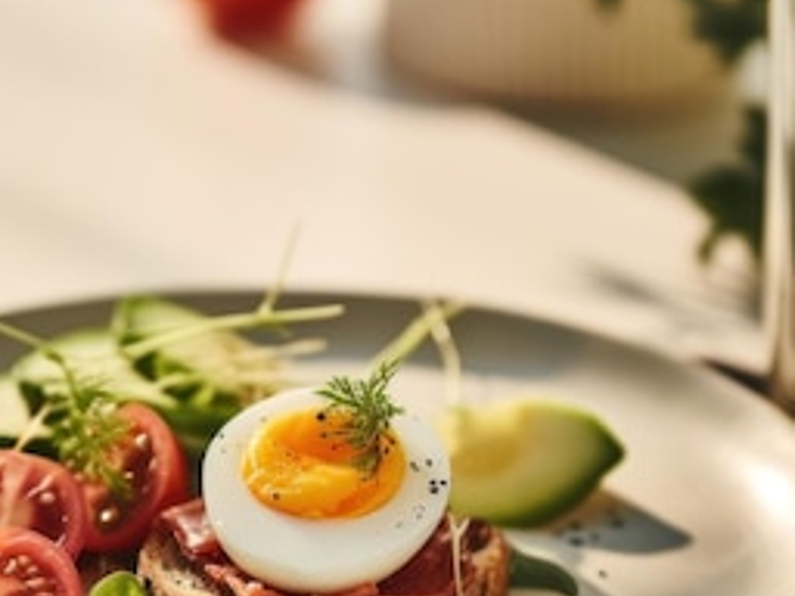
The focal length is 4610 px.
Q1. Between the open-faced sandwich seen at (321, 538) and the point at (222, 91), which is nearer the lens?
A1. Going with the open-faced sandwich seen at (321, 538).

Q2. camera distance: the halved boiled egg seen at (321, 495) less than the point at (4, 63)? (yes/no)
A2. Yes

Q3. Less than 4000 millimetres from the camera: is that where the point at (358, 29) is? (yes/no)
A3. Yes

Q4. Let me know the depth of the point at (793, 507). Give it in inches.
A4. 44.1 inches from the camera.

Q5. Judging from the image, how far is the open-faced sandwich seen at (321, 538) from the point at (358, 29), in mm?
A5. It's about 702 millimetres.

